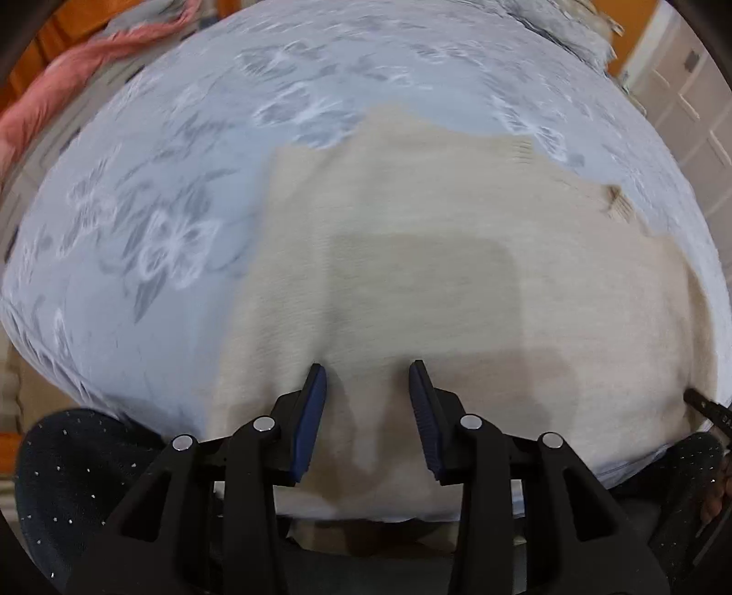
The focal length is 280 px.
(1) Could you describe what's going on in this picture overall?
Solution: A beige piece of cloth, which looks like a garment, is spread out on a bed covered with a pale blue-grey sheet patterned with flowers and butterflies. Two black gripper fingers reach in from the bottom of the view, in front of the cloth. Part of a person's hand and dark, dotted fabric can be seen near the lower edges.
(2) Which sits in front relative to the camera, the floral sheet near <137, 192> or the spot at <374, 380>?
Solution: the spot at <374, 380>
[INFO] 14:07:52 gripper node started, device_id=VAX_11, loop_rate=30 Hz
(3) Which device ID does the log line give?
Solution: The log line gives the device ID as VAX_11.
(4) depth of the beige garment near <411, 256>
Solution: about 16.5 centimetres
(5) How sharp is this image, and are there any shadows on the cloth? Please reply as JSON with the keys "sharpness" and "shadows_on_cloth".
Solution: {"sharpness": "somewhat blurry", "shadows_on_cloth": true}
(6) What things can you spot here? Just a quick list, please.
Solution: Beige cloth, patterned sheet, black gripper fingers, coral-pink fabric, part of a hand
